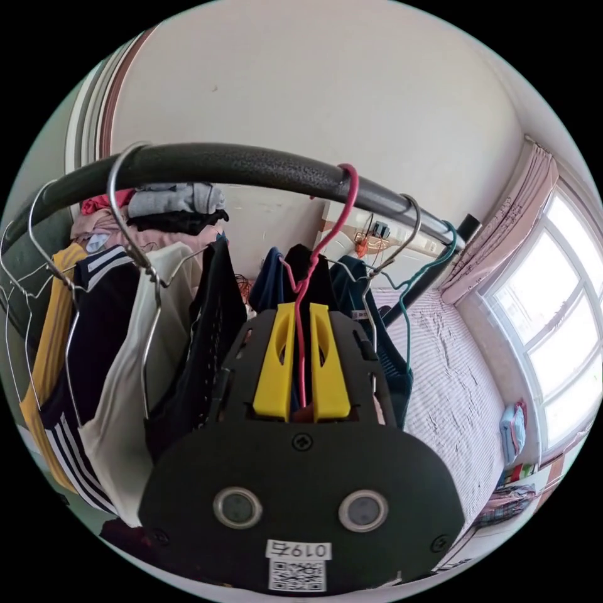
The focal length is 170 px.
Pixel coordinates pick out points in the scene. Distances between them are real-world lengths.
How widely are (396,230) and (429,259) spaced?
565 millimetres

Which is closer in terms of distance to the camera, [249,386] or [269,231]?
[249,386]

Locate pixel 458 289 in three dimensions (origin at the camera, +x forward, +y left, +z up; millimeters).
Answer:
(1519, -1767, 181)

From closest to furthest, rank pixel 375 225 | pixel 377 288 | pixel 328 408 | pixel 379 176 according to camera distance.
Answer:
pixel 328 408
pixel 379 176
pixel 375 225
pixel 377 288

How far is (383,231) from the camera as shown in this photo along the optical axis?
932 millimetres

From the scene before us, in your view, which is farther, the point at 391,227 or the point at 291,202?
the point at 391,227

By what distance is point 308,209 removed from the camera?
79.2 centimetres

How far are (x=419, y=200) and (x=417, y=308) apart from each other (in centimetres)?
86.9

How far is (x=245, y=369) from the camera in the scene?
71mm

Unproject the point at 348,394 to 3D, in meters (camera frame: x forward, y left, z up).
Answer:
(0.064, -0.018, -0.035)

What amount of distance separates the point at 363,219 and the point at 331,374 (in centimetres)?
98.6

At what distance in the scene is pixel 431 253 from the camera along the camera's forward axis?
1213 millimetres

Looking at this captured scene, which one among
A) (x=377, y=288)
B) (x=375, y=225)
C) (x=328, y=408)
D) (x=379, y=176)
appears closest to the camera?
(x=328, y=408)

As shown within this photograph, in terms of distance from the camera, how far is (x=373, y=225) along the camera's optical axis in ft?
2.931

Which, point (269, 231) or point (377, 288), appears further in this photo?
point (377, 288)

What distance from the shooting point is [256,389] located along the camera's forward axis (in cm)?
6.5

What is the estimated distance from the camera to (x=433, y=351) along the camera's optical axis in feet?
3.533

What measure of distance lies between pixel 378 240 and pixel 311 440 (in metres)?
1.125

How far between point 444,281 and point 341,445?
91.58 inches

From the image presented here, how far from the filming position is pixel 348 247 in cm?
96.4

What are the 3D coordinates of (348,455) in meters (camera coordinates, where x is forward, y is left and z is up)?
(0.040, -0.014, -0.045)

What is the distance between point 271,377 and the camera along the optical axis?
7.0 centimetres

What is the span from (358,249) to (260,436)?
3.443 ft
